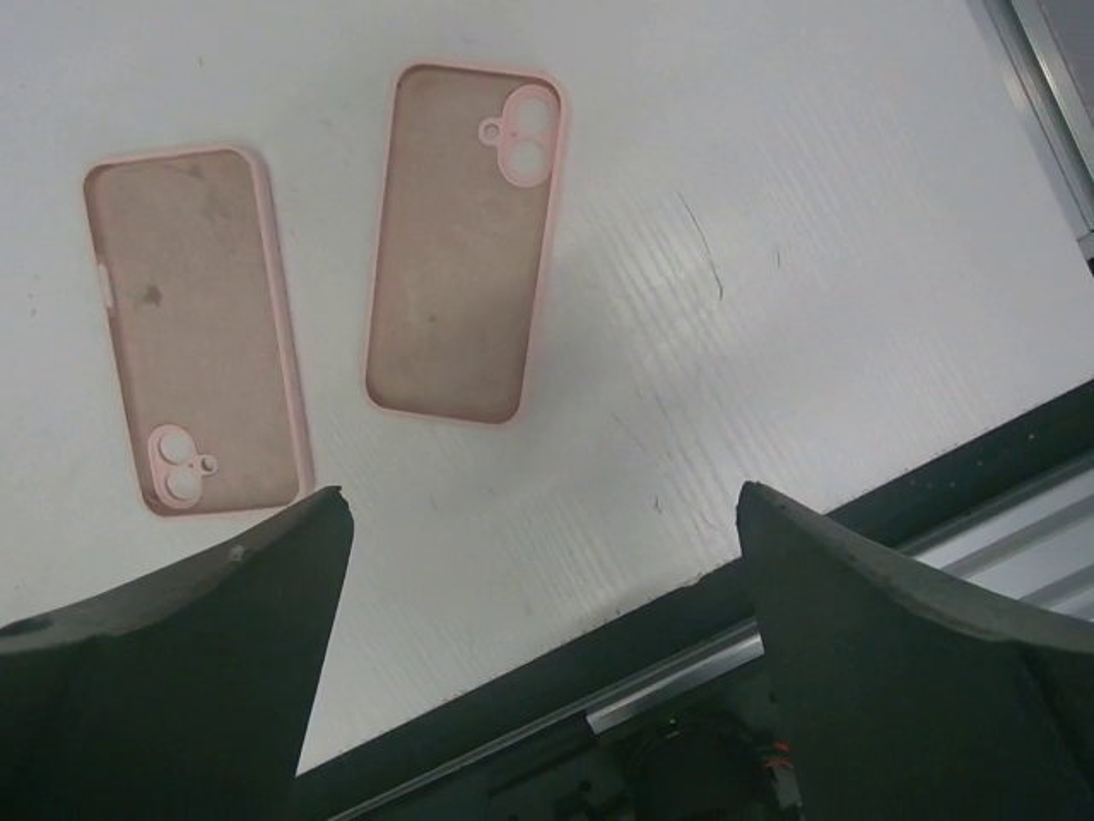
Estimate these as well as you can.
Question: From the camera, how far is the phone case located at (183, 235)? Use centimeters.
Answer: Roughly 30.0 centimeters from the viewpoint.

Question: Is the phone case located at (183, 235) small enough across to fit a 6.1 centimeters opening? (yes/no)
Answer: no

